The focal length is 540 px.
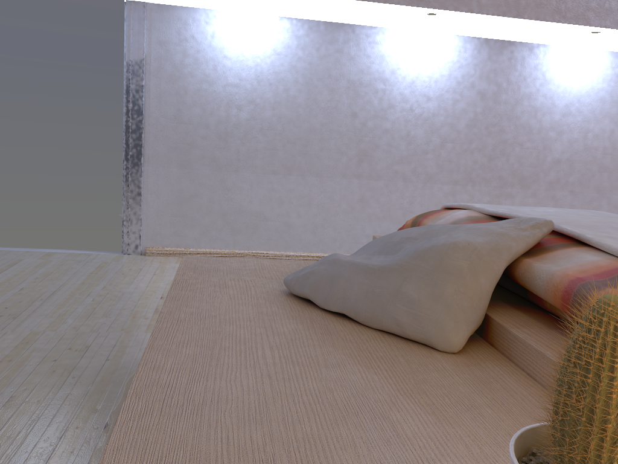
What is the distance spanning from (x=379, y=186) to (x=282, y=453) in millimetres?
2514

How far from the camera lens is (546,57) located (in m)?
3.06

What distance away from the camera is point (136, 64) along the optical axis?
275 centimetres

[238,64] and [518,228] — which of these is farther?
[238,64]

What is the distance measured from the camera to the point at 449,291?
1.01 m

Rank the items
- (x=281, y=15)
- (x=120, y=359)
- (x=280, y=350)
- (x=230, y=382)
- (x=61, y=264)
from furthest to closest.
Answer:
(x=281, y=15)
(x=61, y=264)
(x=120, y=359)
(x=280, y=350)
(x=230, y=382)

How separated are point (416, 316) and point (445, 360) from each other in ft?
0.33

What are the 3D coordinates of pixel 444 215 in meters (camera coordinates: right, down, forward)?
(0.41, -0.05, 1.61)

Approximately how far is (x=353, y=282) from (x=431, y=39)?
2.23 m

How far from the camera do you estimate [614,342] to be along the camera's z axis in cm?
36

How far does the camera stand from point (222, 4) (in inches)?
109

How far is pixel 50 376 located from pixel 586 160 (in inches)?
120

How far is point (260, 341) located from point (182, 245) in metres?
2.07

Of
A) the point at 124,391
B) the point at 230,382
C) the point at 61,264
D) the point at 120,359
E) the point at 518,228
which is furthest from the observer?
the point at 61,264

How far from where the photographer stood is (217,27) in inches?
109

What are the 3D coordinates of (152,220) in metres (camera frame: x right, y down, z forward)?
(-0.85, -0.06, 2.90)

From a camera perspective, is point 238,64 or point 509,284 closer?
point 509,284

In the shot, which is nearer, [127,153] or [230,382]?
[230,382]

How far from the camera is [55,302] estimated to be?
6.72 ft

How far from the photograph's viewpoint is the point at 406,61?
2949 mm

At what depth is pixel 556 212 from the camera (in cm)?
156

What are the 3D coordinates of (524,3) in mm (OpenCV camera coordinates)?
(1114, -1179, 2762)

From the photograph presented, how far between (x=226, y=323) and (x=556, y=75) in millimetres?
2794
